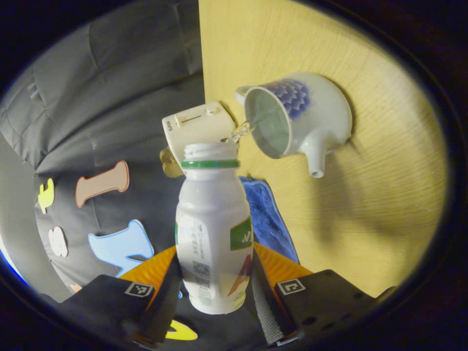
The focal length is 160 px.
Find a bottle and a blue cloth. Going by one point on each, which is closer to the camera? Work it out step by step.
Bottle: at (213, 222), depth ≈ 8.7 cm
Blue cloth: at (268, 224), depth ≈ 34.7 cm
Compare the depths: 8.7 < 34.7
Closer to the camera: bottle
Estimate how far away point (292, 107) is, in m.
0.078
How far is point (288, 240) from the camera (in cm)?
31.2
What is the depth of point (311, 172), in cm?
8.8
